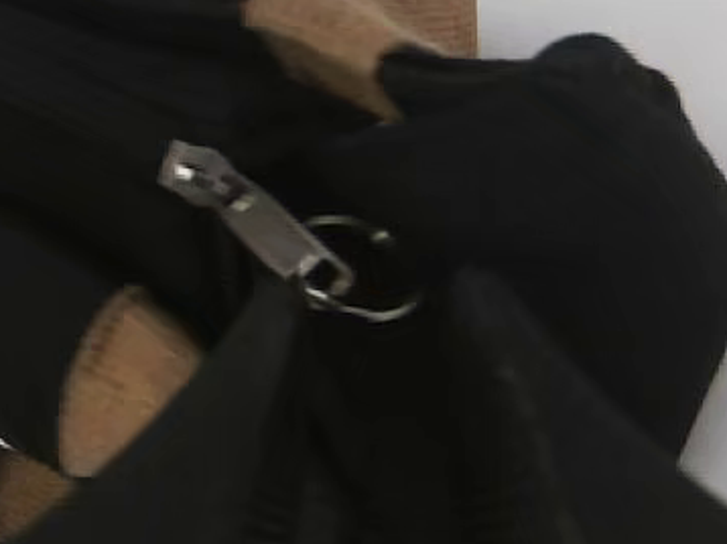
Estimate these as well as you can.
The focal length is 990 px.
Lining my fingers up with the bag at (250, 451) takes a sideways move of 0.01 metres left.
